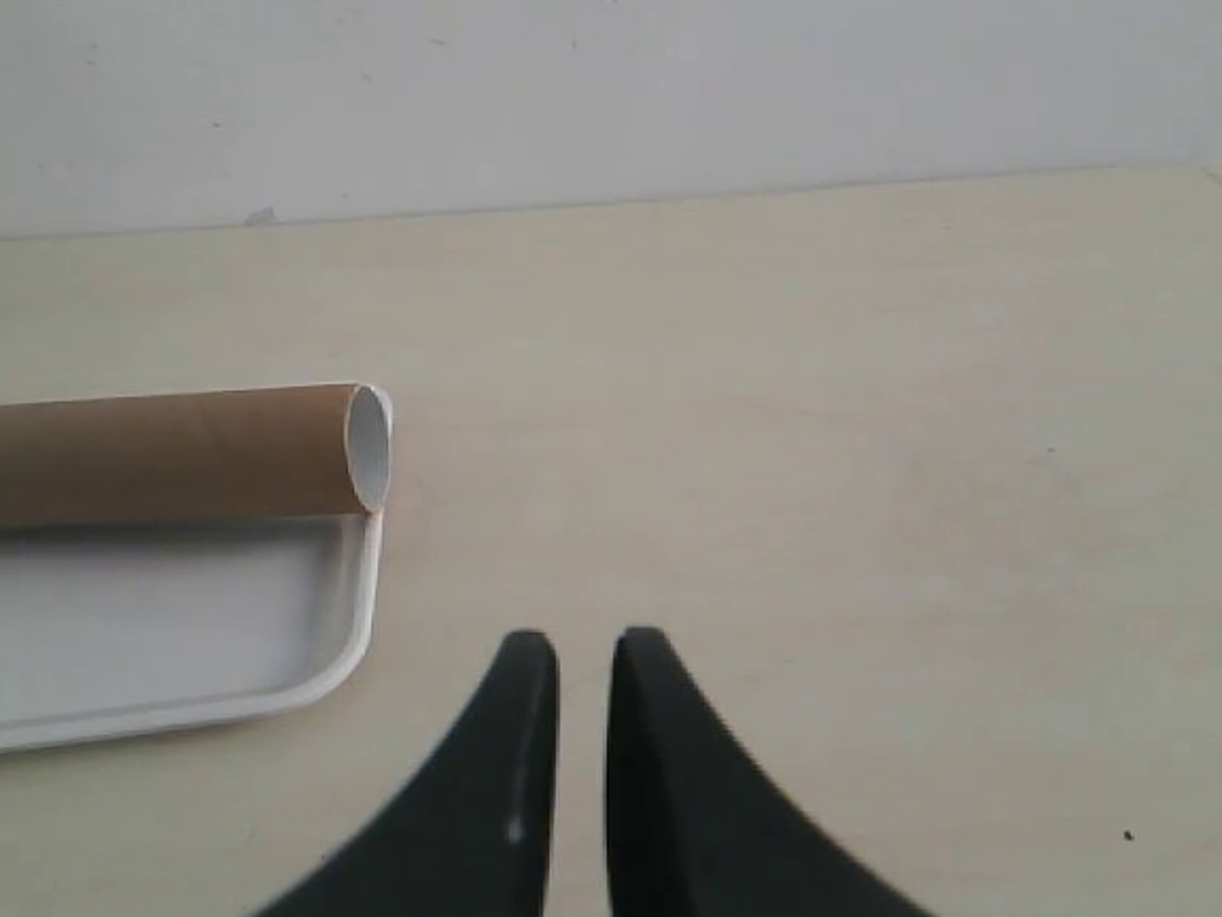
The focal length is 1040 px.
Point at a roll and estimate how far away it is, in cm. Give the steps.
Location: (272, 453)
Endpoints: (148, 397), (156, 520)
Span in pixels = sqrt((156 - 148)^2 + (520 - 397)^2) = 123 px
Actual span: about 4.5 cm
Distance from the camera = focal length * actual span / span in pixels = 1040 * 4.5 / 123 = 38.0 cm
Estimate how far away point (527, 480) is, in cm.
41.7
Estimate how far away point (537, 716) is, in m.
0.095
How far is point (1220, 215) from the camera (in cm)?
55.9
